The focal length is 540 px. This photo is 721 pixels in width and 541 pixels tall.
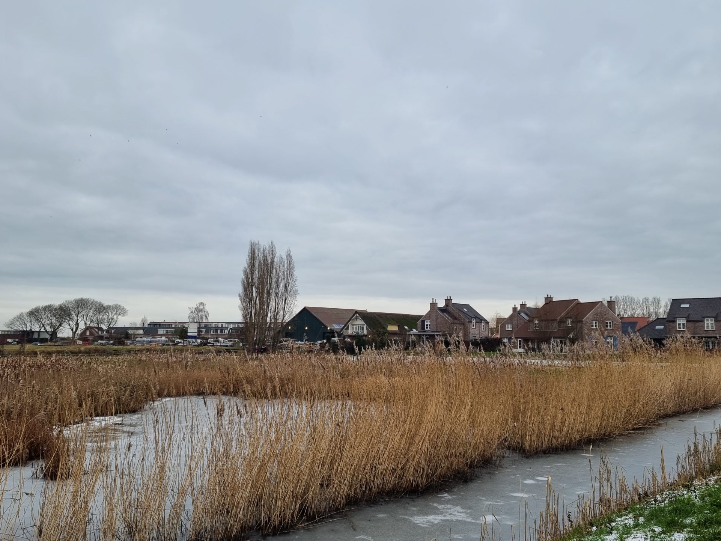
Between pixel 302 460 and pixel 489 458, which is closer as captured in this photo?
pixel 302 460

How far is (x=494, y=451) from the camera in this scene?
693 cm

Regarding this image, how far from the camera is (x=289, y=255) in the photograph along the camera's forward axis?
116 ft

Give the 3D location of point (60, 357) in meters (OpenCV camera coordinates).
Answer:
(-6.79, 1.97, 12.34)

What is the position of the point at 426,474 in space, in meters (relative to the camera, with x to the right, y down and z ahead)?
(0.71, 2.21, 5.87)

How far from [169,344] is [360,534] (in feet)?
165

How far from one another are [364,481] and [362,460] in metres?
0.25

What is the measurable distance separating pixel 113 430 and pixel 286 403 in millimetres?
1612

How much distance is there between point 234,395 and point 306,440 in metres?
7.20

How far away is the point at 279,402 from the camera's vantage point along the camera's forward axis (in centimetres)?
547

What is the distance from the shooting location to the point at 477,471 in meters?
6.54

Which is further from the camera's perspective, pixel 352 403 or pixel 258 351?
pixel 258 351

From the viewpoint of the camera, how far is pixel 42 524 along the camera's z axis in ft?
11.6

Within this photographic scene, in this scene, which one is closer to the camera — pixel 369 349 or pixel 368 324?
pixel 369 349

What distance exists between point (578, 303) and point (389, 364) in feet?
142

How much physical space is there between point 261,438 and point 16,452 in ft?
9.54

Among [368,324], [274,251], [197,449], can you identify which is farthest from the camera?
[368,324]

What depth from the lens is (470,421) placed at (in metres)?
6.89

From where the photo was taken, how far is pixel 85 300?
68.9 m

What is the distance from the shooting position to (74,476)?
3611 mm

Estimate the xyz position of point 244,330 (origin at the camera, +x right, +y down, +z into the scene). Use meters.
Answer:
(-7.11, 3.67, 33.24)

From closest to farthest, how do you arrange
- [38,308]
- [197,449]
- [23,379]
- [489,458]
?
[197,449] < [489,458] < [23,379] < [38,308]

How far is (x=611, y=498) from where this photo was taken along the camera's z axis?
190 inches
